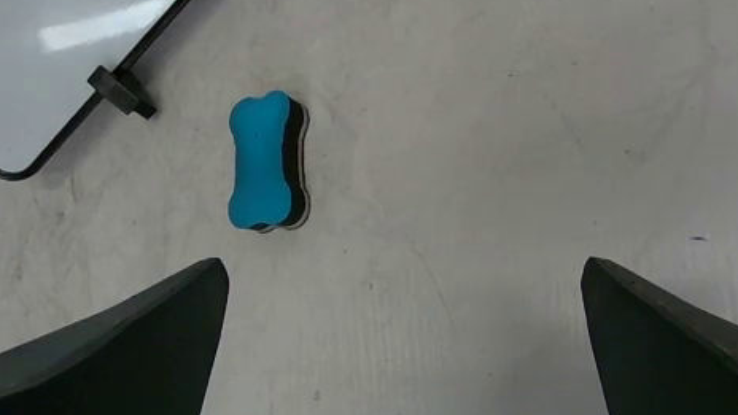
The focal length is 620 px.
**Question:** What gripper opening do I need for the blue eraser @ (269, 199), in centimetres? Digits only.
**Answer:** 3.5

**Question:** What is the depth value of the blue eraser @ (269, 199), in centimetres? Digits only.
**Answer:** 31.6

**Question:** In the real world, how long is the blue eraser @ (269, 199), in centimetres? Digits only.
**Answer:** 7.4

